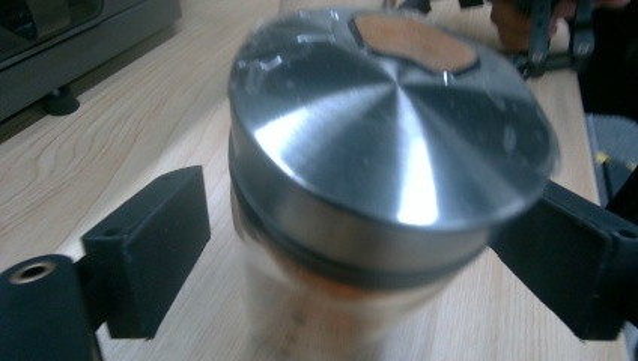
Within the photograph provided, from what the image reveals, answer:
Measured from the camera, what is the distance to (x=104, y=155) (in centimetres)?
22.9

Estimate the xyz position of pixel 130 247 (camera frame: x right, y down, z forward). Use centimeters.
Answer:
(-3.9, 1.4, 6.7)

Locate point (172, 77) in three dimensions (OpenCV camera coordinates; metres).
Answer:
(-0.130, -0.092, 0.288)

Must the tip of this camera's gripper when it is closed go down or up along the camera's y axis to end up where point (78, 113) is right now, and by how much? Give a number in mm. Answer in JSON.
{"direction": "up", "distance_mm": 54}

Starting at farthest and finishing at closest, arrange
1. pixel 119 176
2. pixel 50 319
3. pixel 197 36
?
pixel 197 36 > pixel 119 176 > pixel 50 319

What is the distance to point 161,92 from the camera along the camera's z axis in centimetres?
27.5

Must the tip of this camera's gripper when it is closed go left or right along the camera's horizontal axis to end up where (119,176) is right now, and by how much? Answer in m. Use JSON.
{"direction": "left", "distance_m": 0.145}

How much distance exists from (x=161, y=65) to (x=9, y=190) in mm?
152

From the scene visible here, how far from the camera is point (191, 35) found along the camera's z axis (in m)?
0.325

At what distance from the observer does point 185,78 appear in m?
0.290

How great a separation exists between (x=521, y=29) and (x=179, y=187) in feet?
1.317

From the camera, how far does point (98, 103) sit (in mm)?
258

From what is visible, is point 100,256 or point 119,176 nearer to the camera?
point 100,256

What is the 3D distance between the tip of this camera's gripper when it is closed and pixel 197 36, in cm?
29.0

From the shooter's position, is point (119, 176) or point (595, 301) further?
point (119, 176)

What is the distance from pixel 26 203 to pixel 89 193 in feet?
0.111

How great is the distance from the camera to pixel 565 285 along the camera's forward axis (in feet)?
0.246

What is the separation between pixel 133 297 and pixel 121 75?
272 mm

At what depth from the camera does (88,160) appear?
225mm

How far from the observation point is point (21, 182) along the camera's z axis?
0.208 metres

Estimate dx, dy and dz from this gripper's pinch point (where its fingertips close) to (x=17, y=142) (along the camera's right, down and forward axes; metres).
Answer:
(-0.221, -0.029, 0.115)

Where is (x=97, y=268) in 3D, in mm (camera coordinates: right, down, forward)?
(-46, 18, 68)

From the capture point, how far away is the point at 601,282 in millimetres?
68

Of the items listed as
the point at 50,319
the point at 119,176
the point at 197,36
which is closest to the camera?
the point at 50,319

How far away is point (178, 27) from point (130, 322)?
0.332 meters
